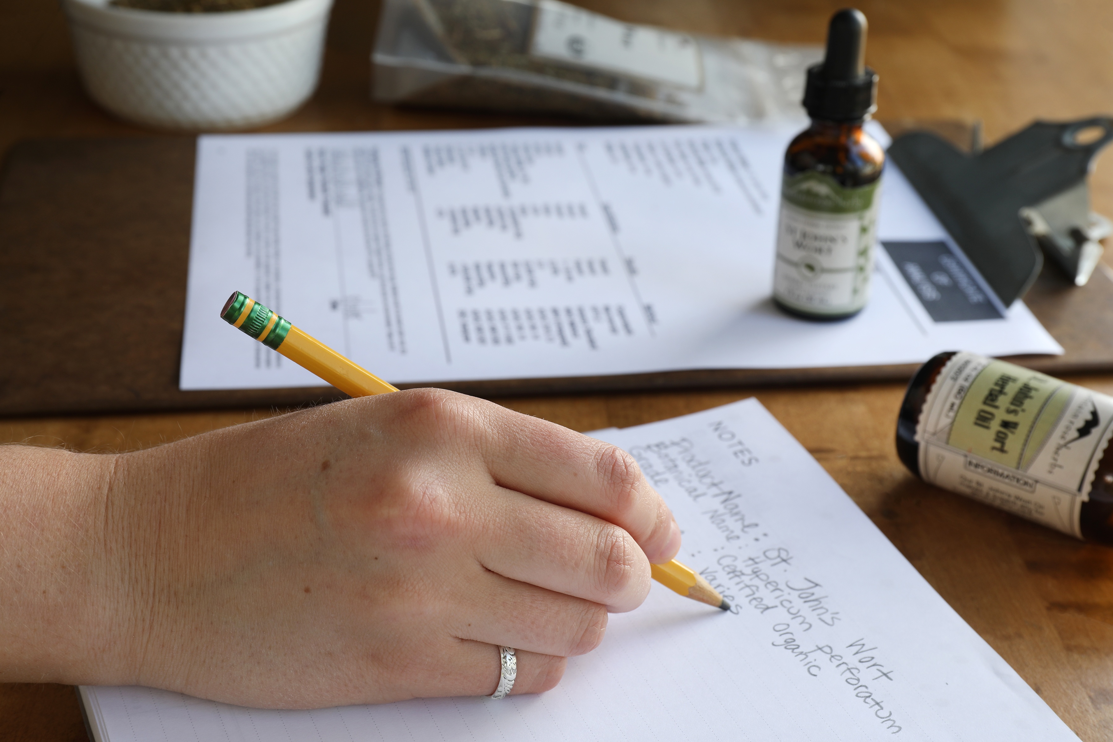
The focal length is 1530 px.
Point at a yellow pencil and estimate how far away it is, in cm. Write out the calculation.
Pixel: (372, 385)
Edges: (225, 305), (728, 607)
Span in pixels = sqrt((728 - 225)^2 + (607 - 305)^2) = 587 px
Physical span: about 14.3 cm
Depth = focal length * physical span / span in pixels = 1530 * 14.3 / 587 = 37.3 cm
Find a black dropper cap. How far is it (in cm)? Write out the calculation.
Pixel: (842, 72)
Edges: (835, 120), (851, 8)
Span in pixels = sqrt((851 - 835)^2 + (120 - 8)^2) = 113 px
Physical span: about 3.3 cm
Depth = focal length * physical span / span in pixels = 1530 * 3.3 / 113 = 44.7 cm
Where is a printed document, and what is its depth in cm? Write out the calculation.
Pixel: (547, 259)
Edges: (194, 239), (1035, 319)
Span in pixels = sqrt((1035 - 194)^2 + (319 - 239)^2) = 845 px
Physical span: about 29.3 cm
Depth = focal length * physical span / span in pixels = 1530 * 29.3 / 845 = 53.1 cm
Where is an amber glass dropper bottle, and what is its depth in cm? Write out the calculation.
Pixel: (831, 184)
Edges: (816, 317), (849, 10)
Span in pixels = sqrt((849 - 816)^2 + (317 - 10)^2) = 309 px
Physical span: about 9.3 cm
Depth = focal length * physical span / span in pixels = 1530 * 9.3 / 309 = 46.0 cm
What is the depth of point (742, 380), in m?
0.47
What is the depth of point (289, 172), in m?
0.59
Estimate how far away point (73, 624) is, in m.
0.35
